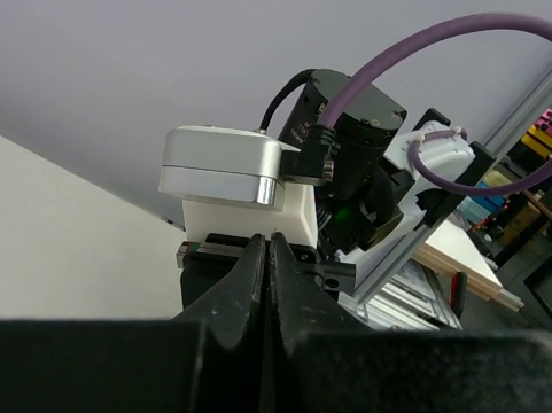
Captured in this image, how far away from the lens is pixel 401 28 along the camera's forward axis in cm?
63.1

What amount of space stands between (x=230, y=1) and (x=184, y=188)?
54.2 centimetres

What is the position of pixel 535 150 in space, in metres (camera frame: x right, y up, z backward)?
(2.627, 0.565, -4.533)

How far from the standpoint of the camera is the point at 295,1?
2.017 ft

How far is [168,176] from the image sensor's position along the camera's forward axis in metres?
0.155

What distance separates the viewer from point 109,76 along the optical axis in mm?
669

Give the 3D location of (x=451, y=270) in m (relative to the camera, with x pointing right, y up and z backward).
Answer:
(0.420, -0.152, -1.086)

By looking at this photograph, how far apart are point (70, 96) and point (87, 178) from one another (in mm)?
139

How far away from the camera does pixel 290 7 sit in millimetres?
618

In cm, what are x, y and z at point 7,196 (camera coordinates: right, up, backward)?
(-34.2, 1.2, -56.3)

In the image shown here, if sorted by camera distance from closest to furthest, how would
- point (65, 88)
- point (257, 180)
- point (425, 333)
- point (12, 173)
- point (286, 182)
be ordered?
point (425, 333) < point (257, 180) < point (286, 182) < point (12, 173) < point (65, 88)

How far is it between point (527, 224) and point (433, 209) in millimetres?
4287

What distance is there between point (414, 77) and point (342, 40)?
0.402 feet

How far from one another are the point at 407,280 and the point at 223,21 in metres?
0.700

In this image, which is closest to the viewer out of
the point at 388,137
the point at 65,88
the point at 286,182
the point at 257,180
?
the point at 257,180

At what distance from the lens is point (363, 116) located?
223 mm

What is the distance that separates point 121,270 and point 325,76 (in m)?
0.432

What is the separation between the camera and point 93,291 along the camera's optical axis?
527 millimetres

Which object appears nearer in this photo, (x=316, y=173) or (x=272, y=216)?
(x=316, y=173)

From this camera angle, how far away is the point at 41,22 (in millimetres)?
632

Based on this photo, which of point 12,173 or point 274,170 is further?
point 12,173

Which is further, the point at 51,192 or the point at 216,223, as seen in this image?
the point at 51,192

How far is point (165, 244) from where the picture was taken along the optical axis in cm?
66.8
